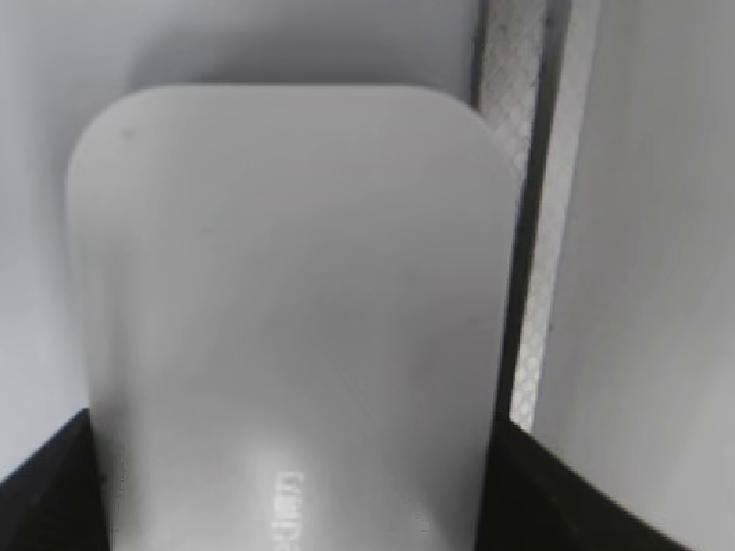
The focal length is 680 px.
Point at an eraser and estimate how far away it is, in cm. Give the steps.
Position in the image: (291, 375)
Edges: (89, 375), (496, 375)
Apparent size = 496 - 89 = 407 px
True size ~ 6.2 cm
Distance from the camera = focal length * true size / apparent size = 680 * 6.2 / 407 = 10.4 cm
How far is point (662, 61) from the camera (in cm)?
11.5
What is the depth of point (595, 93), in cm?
11.8
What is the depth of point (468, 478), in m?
0.106
